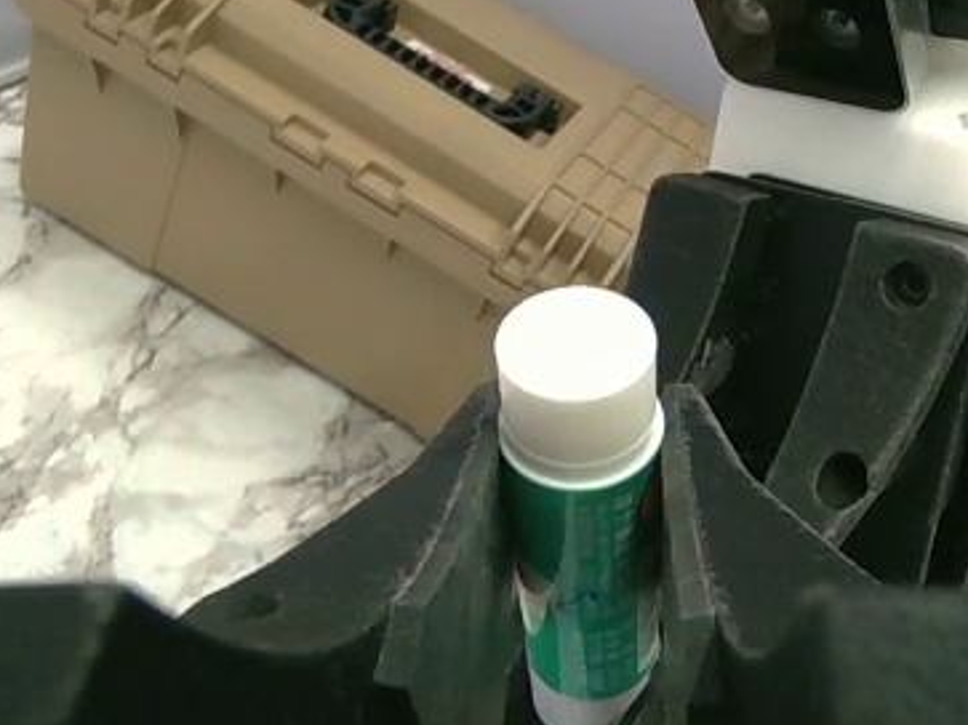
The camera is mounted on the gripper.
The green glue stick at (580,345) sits 0.035m from the gripper's fingertips.
